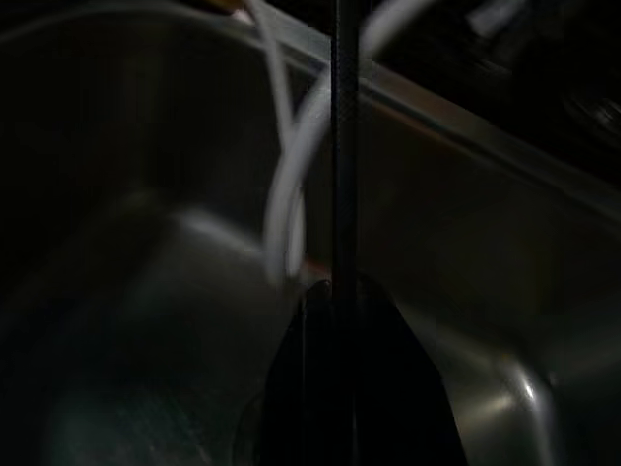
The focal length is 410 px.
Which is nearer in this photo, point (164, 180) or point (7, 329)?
point (7, 329)

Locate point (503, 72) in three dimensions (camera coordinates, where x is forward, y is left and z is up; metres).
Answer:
(0.294, -0.141, 0.118)

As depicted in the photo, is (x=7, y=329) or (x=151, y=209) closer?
(x=7, y=329)

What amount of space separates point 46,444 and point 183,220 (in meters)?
0.186

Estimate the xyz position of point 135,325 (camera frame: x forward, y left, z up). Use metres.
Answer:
(0.312, 0.136, -0.071)

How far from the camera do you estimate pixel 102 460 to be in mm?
271

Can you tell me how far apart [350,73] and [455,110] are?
21.5cm

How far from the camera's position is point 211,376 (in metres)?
0.314

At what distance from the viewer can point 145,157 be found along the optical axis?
12.44 inches

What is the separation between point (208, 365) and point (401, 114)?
0.770ft

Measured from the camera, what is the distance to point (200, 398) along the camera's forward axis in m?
0.305

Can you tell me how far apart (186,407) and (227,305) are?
0.084m

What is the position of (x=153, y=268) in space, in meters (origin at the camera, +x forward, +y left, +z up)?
(0.334, 0.130, -0.029)

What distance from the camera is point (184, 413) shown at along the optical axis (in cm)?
29.7

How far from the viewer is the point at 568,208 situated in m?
0.279

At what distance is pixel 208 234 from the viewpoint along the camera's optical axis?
1.179 feet

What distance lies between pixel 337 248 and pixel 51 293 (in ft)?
0.978

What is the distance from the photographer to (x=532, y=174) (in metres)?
0.271

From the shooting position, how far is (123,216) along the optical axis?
33.1cm

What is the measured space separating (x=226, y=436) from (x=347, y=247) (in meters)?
0.273

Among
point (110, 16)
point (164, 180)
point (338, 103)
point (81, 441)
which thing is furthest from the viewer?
point (164, 180)

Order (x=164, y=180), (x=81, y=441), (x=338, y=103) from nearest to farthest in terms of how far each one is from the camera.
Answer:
1. (x=338, y=103)
2. (x=81, y=441)
3. (x=164, y=180)

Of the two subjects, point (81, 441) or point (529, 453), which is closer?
point (81, 441)
